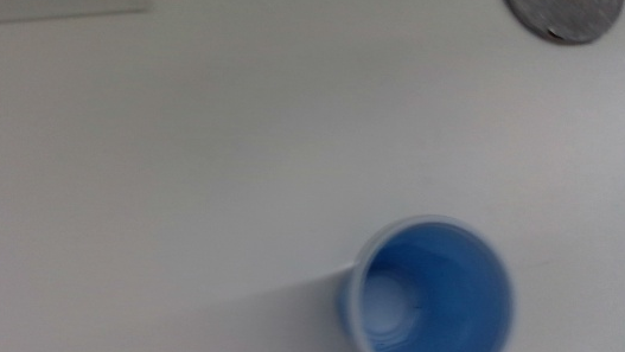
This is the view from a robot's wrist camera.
Query: Assess if the point at (601, 106) is at a larger distance from the camera than the cup @ (432, 304). Reply YES or NO.
Result: YES
Query: So how far is the point at (601, 106) from the cup @ (432, 304)? Give it in cm.
Result: The real-world distance between the point at (601, 106) and the cup @ (432, 304) is approximately 15.7cm.
Query: Is the gap between the camera and the point at (83, 151) smaller than 39cm? Reply YES or NO.
Result: YES
Query: From the camera, how far is the point at (6, 151)? Give it in cm.
Result: The point at (6, 151) appears at a camera distance of 26.5cm.
Query: Tell me how far into the scene the point at (144, 120) sits, measured from the camera. Give it in cm.
Result: The point at (144, 120) appears at a camera distance of 27.8cm.
Query: Does the point at (5, 257) appear closer to the camera than the point at (605, 247) in this picture? Reply YES or NO.
Result: YES
Query: Estimate depth: the point at (242, 330). Give it in cm.
Result: The point at (242, 330) sits 27.1cm from the camera.
Query: Based on this photo, what's the distance between the point at (83, 151) and the point at (144, 120)? Give it in cm.
Result: The vector from the point at (83, 151) to the point at (144, 120) has a length of 3.4cm.
